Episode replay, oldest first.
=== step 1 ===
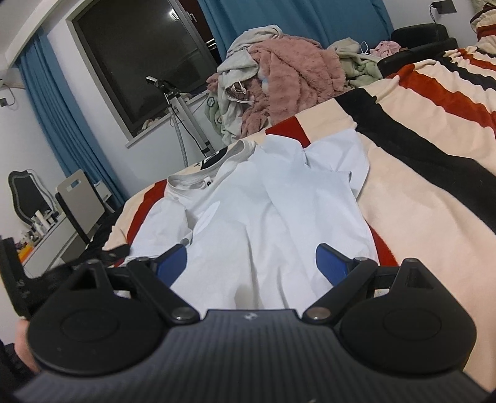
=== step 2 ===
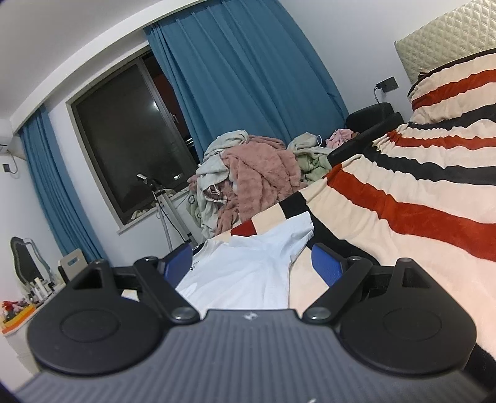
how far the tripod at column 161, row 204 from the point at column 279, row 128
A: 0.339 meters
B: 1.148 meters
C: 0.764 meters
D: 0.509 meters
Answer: B: 1.148 meters
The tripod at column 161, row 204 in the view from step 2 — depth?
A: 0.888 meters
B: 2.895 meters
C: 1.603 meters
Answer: C: 1.603 meters
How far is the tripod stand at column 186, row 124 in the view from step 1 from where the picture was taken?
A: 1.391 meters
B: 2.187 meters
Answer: A: 1.391 meters
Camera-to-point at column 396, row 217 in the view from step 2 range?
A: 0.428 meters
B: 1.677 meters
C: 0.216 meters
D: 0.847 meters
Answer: A: 0.428 meters
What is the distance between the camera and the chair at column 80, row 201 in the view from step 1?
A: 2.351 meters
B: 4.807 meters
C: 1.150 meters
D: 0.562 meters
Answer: C: 1.150 meters
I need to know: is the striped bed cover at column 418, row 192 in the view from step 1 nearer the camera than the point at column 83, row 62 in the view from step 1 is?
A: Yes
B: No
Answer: A: Yes
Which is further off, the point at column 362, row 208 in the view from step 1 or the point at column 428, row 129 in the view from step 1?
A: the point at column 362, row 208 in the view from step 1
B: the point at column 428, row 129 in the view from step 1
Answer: B: the point at column 428, row 129 in the view from step 1
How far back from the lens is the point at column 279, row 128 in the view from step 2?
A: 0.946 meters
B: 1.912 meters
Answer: B: 1.912 meters
